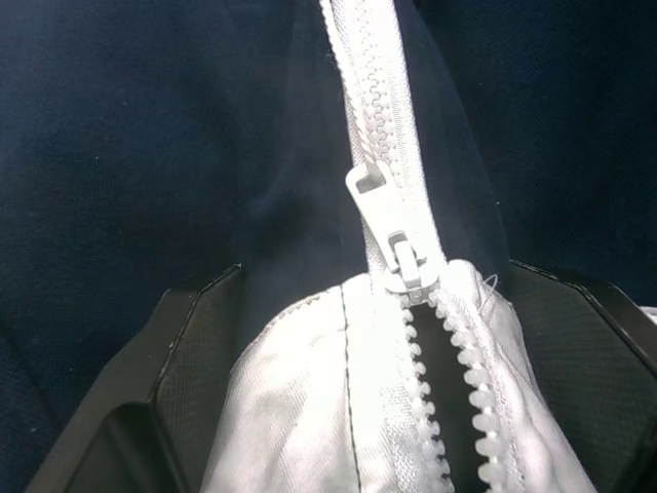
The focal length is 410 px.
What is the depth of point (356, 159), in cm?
9.3
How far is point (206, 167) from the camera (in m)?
0.09
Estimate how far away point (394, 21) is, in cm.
9.3
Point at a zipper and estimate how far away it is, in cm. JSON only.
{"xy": [386, 187], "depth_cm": 8.7}
